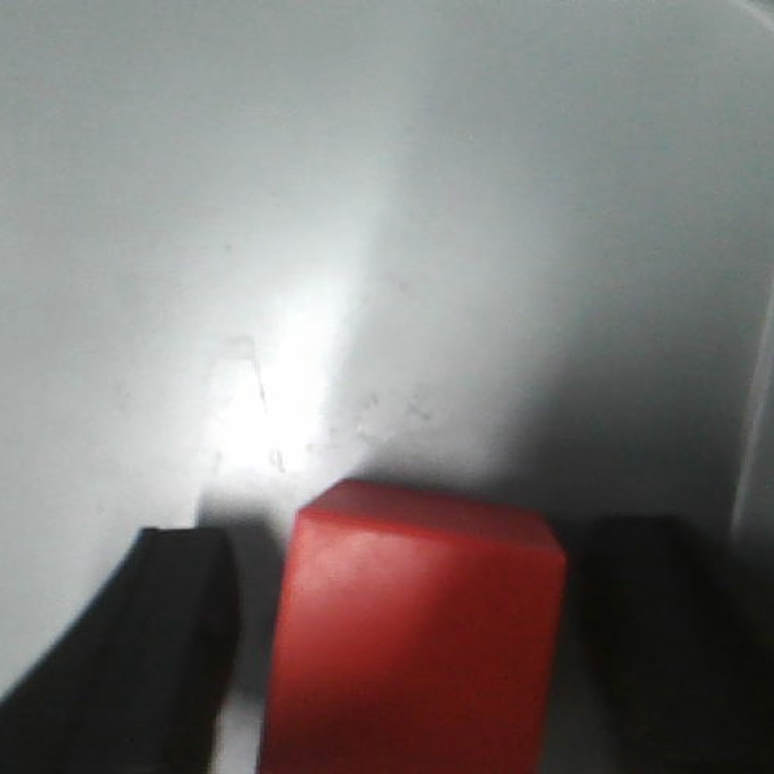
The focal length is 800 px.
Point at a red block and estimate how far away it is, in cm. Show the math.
Pixel: (416, 624)
Edges: (277, 622), (550, 661)
Apparent size = sqrt((550 - 277)^2 + (661 - 622)^2) = 276 px
True size ≈ 3.4 cm
Distance from the camera = focal length * true size / apparent size = 800 * 3.4 / 276 = 9.9 cm
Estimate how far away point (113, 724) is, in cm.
7.3
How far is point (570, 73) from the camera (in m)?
0.148
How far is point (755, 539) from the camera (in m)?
0.138
